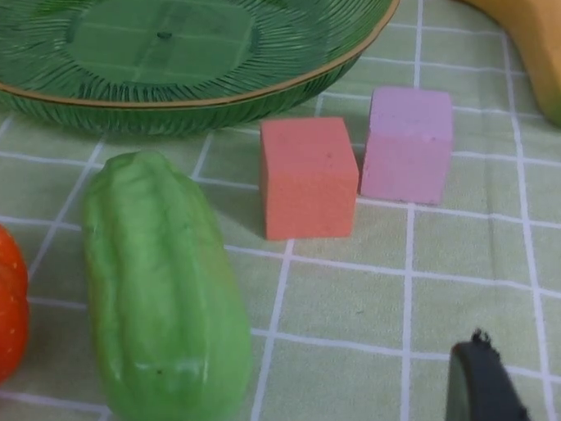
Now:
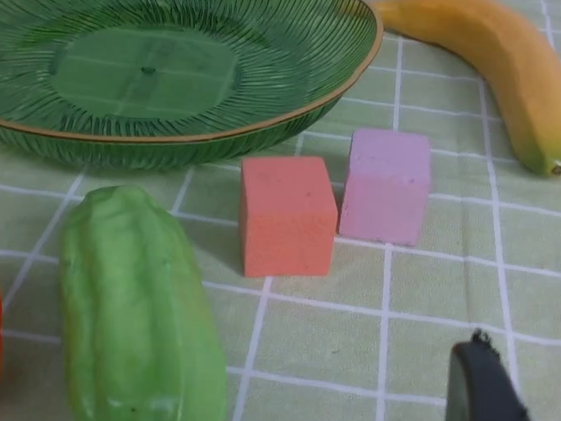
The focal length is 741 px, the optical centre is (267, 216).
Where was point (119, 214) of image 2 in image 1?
[140, 180]
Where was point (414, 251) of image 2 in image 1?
[438, 210]
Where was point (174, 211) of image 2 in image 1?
[195, 176]
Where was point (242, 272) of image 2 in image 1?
[263, 235]
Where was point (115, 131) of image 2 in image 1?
[134, 98]
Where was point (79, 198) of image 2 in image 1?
[100, 166]
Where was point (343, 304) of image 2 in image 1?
[366, 264]
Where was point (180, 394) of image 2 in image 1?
[205, 356]
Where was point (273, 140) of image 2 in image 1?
[291, 102]
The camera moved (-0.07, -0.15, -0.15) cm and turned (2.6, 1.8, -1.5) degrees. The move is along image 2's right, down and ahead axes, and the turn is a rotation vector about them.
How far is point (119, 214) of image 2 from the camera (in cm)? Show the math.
Match in image 1: (140, 180)
Lens distortion: small
Corrected for the turn = (140, 180) rotated by (-2.6, -1.8, 1.5) degrees = (117, 210)
Parallax in y = 210 - 214 = -4 px, too small to triangulate
Estimated depth ≈ 26.2 cm
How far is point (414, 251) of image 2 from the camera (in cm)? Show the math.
Match in image 1: (438, 210)
Lens distortion: small
Corrected for the turn = (438, 210) rotated by (-2.6, -1.8, 1.5) degrees = (413, 248)
Parallax in y = 248 - 251 = -3 px, too small to triangulate
Estimated depth ≈ 31.9 cm
